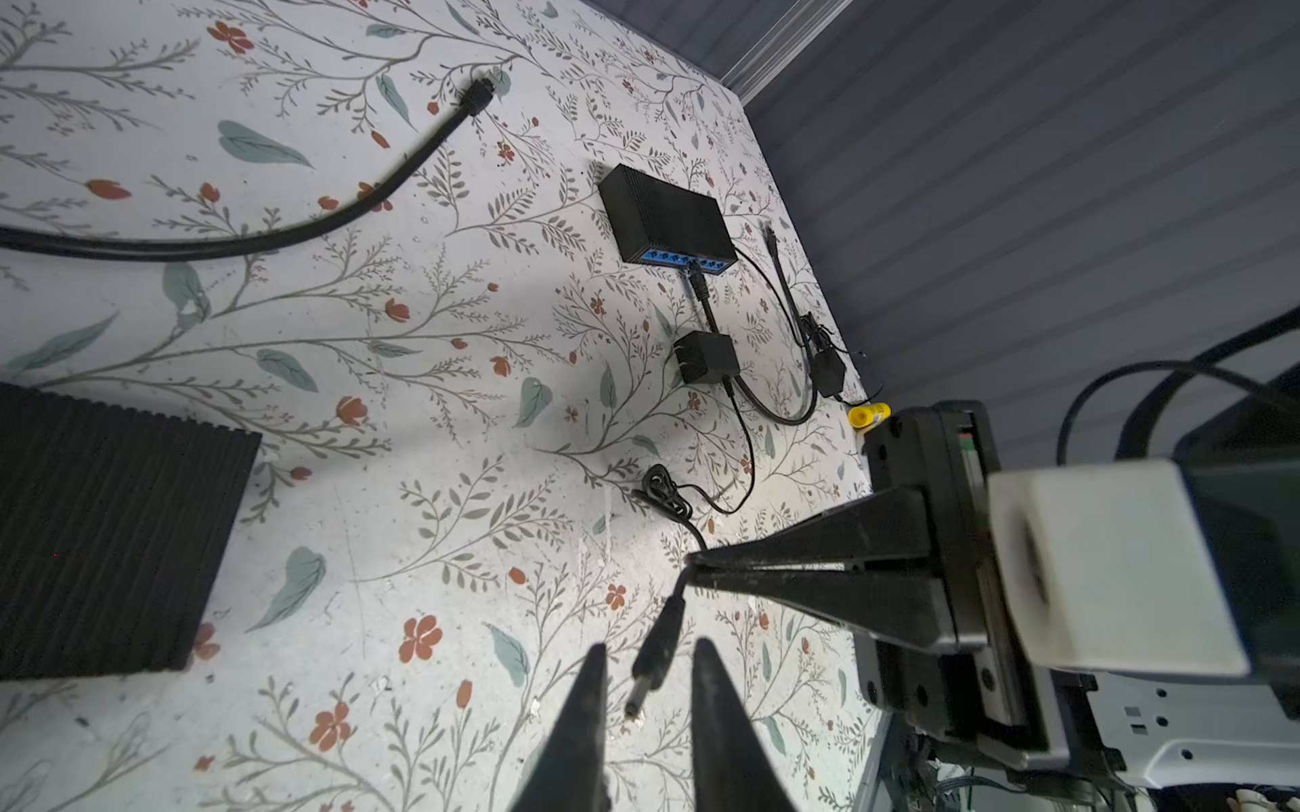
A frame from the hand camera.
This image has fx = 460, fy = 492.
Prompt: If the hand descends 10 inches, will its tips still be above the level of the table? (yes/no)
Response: no

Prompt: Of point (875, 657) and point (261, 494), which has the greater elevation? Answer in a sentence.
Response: Point (875, 657) is higher.

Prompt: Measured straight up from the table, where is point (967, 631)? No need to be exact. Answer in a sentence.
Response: Its height is 7 inches.

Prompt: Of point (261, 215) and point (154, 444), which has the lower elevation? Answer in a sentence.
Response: Point (261, 215) is lower.

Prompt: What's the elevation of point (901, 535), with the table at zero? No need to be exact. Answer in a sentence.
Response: It's 6 inches up.

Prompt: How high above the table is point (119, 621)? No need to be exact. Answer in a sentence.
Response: It's 1 inch up.

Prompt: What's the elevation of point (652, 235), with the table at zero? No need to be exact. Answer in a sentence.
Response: Its height is 1 inch.

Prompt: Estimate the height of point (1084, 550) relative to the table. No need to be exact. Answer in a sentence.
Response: Its height is 8 inches.

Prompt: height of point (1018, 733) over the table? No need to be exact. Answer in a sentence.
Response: It's 7 inches up.

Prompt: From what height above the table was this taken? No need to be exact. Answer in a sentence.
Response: The camera is at 8 inches.

